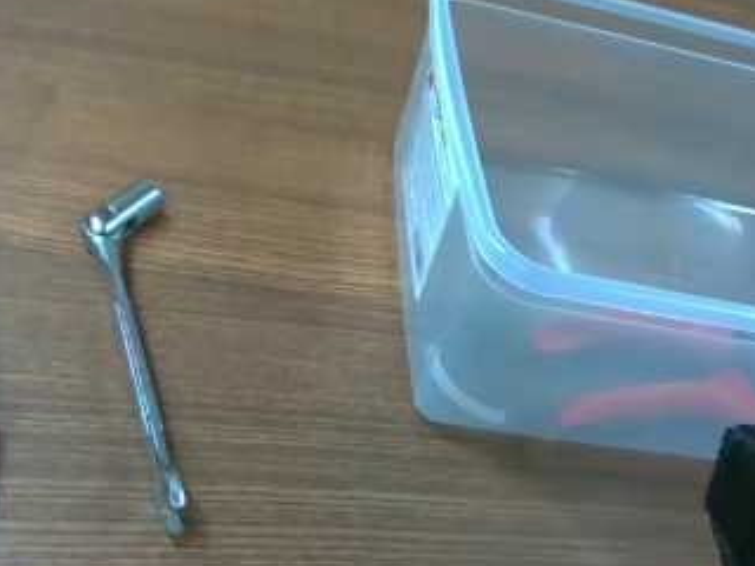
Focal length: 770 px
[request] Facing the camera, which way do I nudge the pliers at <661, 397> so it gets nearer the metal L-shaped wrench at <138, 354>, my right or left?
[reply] Right
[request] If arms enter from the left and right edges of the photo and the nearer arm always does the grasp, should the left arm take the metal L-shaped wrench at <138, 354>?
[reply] Yes
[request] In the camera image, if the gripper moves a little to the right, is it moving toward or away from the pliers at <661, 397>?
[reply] Toward
